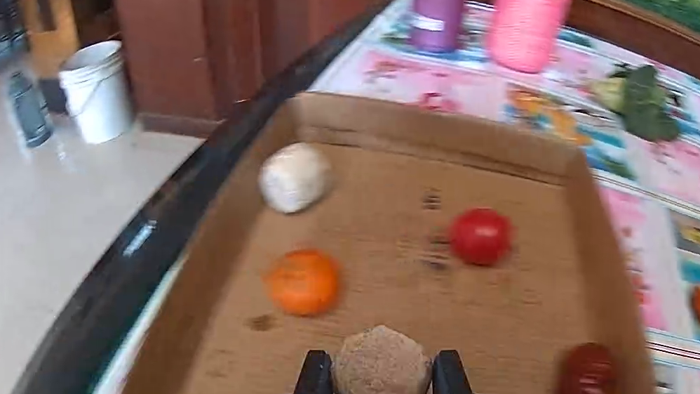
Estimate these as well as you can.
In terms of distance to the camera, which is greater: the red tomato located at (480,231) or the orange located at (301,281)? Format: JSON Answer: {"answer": "red tomato"}
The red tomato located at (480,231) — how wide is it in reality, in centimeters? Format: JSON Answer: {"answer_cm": 3.3}
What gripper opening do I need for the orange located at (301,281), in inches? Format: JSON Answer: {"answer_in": 1.4}
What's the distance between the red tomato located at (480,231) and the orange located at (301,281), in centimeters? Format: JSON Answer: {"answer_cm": 9.6}
